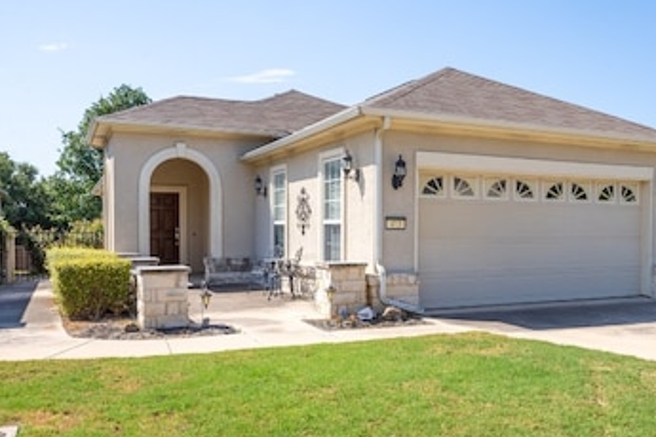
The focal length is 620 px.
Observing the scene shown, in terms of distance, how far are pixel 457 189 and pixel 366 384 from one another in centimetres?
574

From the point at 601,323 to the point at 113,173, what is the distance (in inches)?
429

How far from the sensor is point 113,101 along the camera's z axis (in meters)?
38.4

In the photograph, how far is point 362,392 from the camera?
5128 mm

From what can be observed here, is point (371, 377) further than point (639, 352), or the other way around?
point (639, 352)

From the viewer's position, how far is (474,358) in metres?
6.36

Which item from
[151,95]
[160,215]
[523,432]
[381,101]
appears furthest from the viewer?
[151,95]

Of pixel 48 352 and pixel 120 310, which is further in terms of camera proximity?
pixel 120 310

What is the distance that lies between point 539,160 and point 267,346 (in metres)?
6.00

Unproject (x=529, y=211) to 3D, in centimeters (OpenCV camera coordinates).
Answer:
(366, -13, 1090)

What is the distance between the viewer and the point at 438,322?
30.4 feet

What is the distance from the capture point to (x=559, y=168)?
10.8 m

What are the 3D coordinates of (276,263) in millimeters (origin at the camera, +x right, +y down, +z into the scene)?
(-1017, 946, 13309)

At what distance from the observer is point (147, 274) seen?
8874mm

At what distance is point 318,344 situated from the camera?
7435 millimetres

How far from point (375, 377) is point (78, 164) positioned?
1400 inches

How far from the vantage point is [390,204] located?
31.9 ft

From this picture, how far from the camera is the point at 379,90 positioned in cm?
1280

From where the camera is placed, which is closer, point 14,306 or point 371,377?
point 371,377

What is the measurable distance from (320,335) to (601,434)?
4.64 meters

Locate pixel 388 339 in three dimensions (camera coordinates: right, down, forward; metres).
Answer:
(0.78, 1.52, 7.73)

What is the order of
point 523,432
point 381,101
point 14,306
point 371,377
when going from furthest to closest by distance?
point 14,306
point 381,101
point 371,377
point 523,432

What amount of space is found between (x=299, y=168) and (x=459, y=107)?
3949mm
